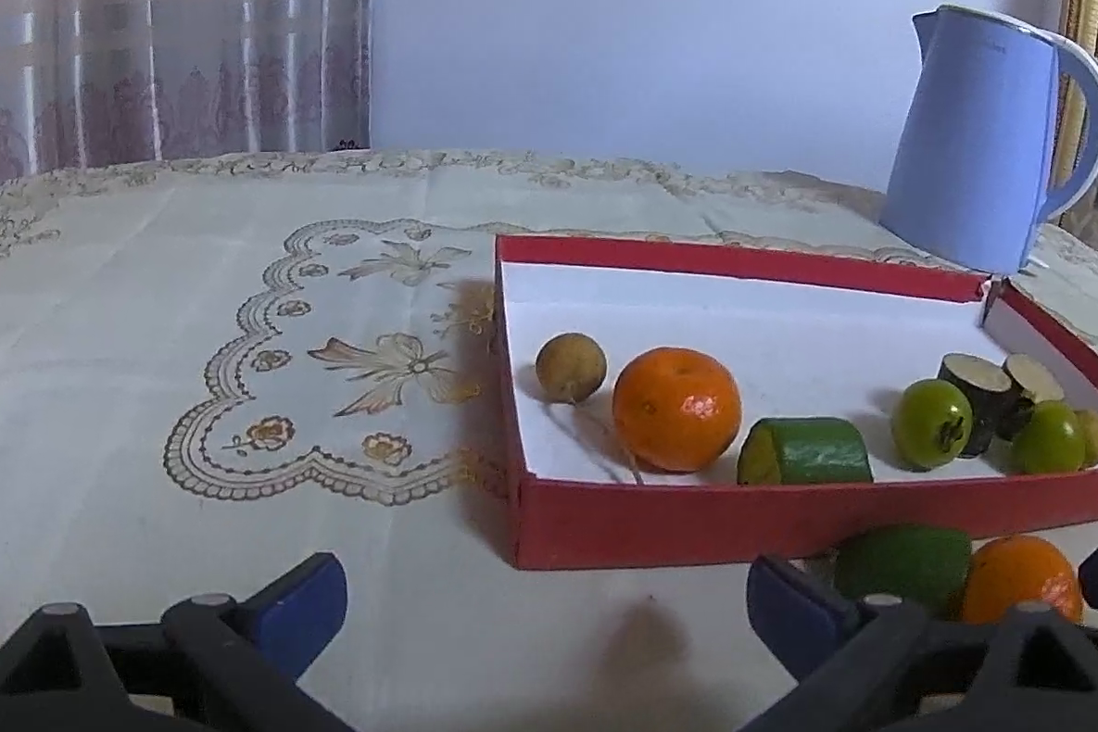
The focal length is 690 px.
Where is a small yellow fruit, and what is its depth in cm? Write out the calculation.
Position in the image: (570, 361)
Opposite edges: (540, 383), (602, 352)
Span in the image = sqrt((602 - 540)^2 + (383 - 352)^2) = 69 px
True span: about 2.6 cm
Depth = focal length * true span / span in the image = 690 * 2.6 / 69 = 26.0 cm
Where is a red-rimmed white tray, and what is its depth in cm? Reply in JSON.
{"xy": [812, 336], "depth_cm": 33.9}
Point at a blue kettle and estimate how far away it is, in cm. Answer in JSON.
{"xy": [972, 198], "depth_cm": 50.0}
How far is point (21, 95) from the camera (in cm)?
59.3
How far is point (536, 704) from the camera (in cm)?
15.3
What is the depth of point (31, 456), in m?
0.205
